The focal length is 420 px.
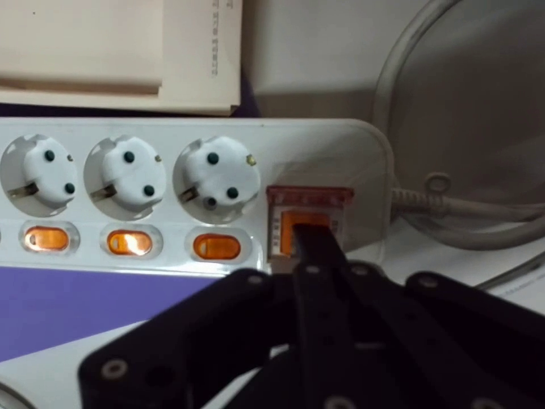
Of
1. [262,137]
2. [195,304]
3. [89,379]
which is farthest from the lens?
[262,137]

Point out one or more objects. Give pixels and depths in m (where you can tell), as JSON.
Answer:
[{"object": "long white power strip", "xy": [327, 147], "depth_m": 0.181}, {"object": "big switch", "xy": [290, 221]}]

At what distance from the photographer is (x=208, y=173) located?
0.20 meters

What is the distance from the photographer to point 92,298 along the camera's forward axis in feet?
0.79

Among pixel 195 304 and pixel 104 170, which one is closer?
pixel 195 304

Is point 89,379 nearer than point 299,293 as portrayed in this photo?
Yes

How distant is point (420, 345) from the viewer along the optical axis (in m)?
0.09

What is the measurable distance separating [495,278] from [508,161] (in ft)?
0.20

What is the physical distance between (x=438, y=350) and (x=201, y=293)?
0.06 meters

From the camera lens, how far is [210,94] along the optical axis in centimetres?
18.5

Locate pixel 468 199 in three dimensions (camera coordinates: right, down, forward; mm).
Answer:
(98, -2, 220)

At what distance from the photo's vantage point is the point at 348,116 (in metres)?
0.21

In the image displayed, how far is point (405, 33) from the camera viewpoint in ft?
0.67

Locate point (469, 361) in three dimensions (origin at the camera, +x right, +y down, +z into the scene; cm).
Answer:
(3.8, 3.0, 8.4)

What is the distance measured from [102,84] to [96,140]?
46 mm

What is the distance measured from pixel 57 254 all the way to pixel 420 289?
16.4 centimetres

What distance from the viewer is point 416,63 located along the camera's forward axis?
209 mm

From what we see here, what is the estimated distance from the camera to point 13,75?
0.700 ft
